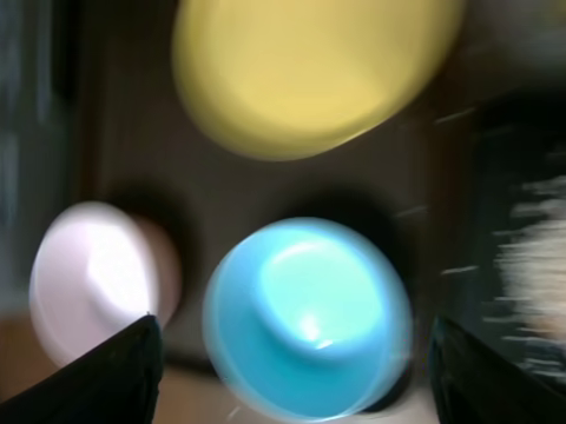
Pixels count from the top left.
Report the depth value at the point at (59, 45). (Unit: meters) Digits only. 0.343
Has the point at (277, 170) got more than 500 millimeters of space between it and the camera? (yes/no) no
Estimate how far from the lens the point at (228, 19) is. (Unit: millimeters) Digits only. 298
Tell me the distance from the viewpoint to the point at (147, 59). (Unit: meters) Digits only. 0.328
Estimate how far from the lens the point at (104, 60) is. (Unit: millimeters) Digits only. 344
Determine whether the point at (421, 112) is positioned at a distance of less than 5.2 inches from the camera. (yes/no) no
